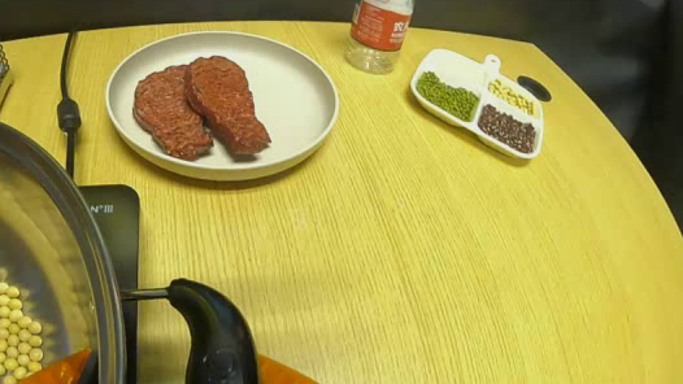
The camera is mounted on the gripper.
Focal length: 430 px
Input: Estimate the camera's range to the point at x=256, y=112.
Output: 37.8 centimetres
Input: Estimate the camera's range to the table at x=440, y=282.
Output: 31.3 centimetres
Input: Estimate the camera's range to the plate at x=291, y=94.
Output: 40.5 centimetres
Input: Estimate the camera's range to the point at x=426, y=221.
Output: 34.9 centimetres
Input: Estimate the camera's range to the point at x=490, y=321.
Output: 30.0 centimetres
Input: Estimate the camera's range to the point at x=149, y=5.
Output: 43.9 centimetres
